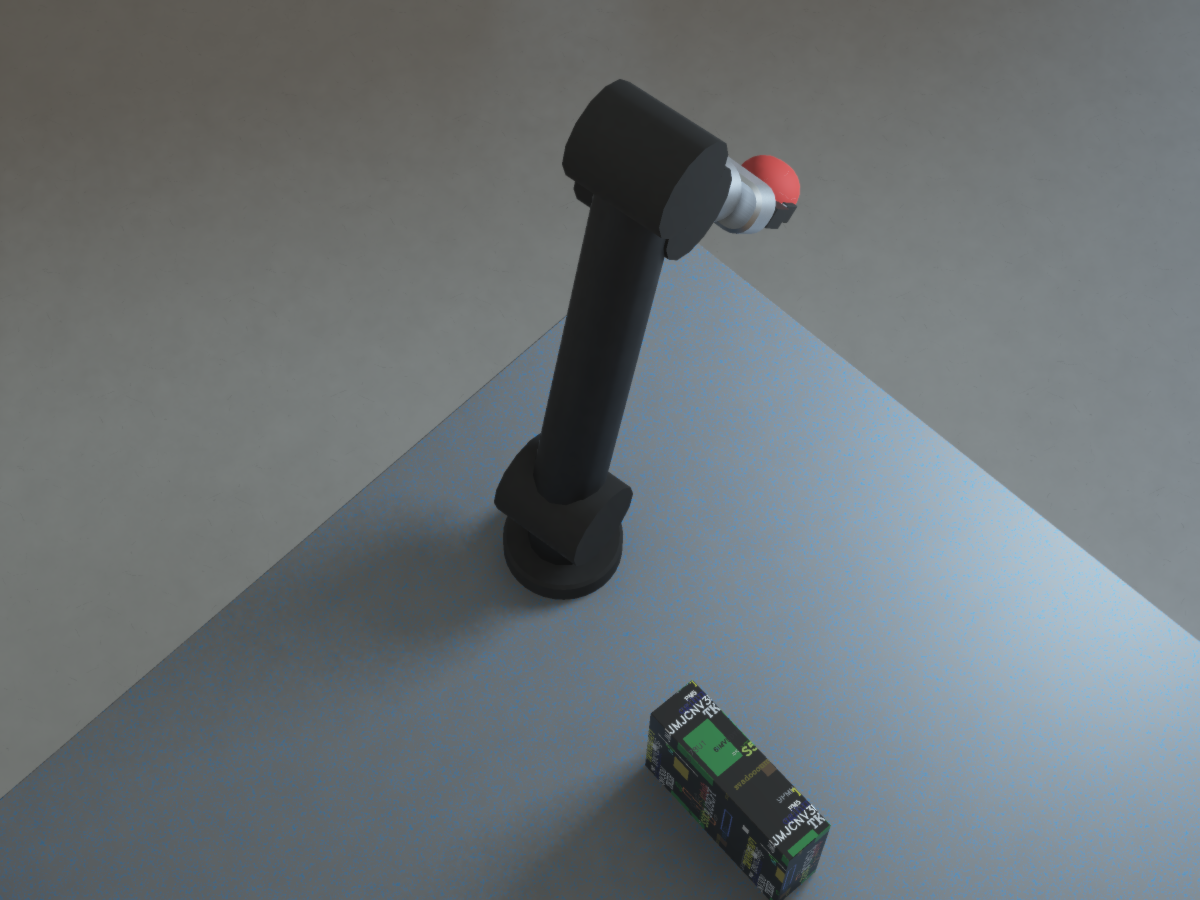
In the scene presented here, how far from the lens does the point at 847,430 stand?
2.65 meters

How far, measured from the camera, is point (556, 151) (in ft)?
13.05

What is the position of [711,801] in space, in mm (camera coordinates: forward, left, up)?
(2308, -119, -377)

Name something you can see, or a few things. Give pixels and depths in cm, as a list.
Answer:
- box (735, 792): 225.3 cm

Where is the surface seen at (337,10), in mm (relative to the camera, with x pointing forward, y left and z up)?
(4130, 503, 843)

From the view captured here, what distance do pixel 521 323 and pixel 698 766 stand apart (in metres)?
1.64

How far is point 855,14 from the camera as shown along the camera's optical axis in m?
4.15

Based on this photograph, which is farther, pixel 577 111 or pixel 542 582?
pixel 577 111

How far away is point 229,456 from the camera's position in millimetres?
3651

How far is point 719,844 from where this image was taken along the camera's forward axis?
2.38m

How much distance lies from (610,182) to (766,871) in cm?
77.4

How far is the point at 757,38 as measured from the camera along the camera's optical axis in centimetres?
411.7

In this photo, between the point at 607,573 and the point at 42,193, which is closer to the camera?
the point at 607,573

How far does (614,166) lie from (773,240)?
1.91m

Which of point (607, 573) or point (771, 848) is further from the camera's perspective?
point (607, 573)

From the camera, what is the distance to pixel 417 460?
261.4 centimetres

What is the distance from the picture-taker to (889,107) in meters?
4.04

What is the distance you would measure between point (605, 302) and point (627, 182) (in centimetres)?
17.5
